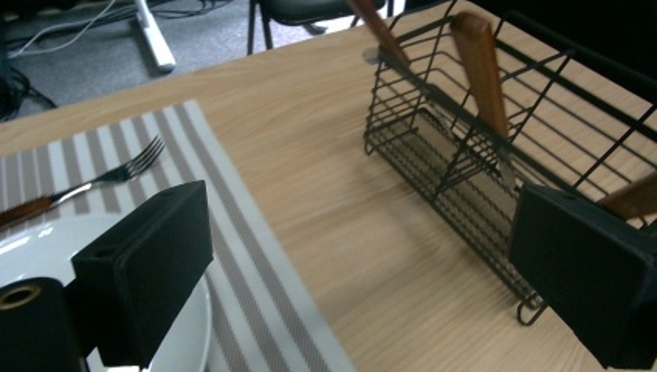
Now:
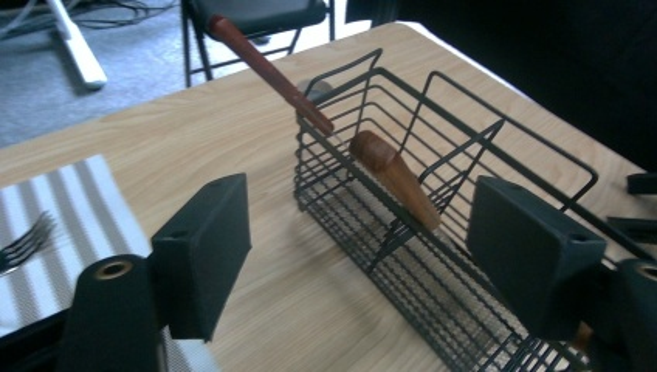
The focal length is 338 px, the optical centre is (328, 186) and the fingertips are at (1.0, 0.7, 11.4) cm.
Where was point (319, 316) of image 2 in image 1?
[384, 239]
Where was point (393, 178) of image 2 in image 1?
[483, 49]
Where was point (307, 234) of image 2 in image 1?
[373, 174]
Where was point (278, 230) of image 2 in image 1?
[346, 168]
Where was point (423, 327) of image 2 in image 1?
[484, 253]
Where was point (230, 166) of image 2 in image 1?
[303, 115]
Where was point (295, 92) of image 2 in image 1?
[382, 24]
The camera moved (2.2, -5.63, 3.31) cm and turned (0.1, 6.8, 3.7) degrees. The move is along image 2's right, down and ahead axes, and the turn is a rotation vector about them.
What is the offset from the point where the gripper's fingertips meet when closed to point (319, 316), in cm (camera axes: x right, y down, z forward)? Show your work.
Same point in image 1: (384, 239)
Lens distortion: small
With the camera's turn undone = (384, 239) rotated by (-0.1, -6.8, -3.7) degrees = (347, 237)
Shift in y = 237 - 316 = -79 px
Pixels from centre = 237 - 186 = 51 px
Depth = (focal length · move down - pixels from centre · move ahead) / shift = (338 · (-5.63) - 51 · 3.31) / (-79) = (-1902.94 - 168.81) / (-79) = -2071.75 / (-79) = 26.2 cm
Right of the camera = (x - centre x) · depth / focal length = (319 - 328) · 26.2 / 338 = -0.7 cm
Down from the camera = (y - centre y) · depth / focal length = (316 - 186) · 26.2 / 338 = 10.1 cm
Offset = (right, down, depth) - fingertips = (-0.7, 10.1, 26.2) - (1.0, 0.7, 11.4) = (-1.7, 9.4, 14.8) cm
Between the fingers? no
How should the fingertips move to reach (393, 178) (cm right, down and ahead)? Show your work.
Same point in image 1: (483, 49)
Lens distortion: small
With the camera's turn undone = (483, 49) rotated by (-0.1, -6.8, -3.7) degrees = (428, 48)
Shift in y = 48 - 178 = -130 px
Pixels from centre = 48 - 186 = -138 px
Depth = (focal length · move down - pixels from centre · move ahead) / shift = (338 · (-5.63) - (-138) · 3.31) / (-130) = (-1902.94 - (-456.78)) / (-130) = -1446.16 / (-130) = 11.1 cm
Right of the camera = (x - centre x) · depth / focal length = (393 - 328) · 11.1 / 338 = 2.1 cm
Down from the camera = (y - centre y) · depth / focal length = (178 - 186) · 11.1 / 338 = -0.3 cm
Offset = (right, down, depth) - fingertips = (2.1, -0.3, 11.1) - (1.0, 0.7, 11.4) = (1.1, -1.0, -0.3) cm
Between the fingers? maybe
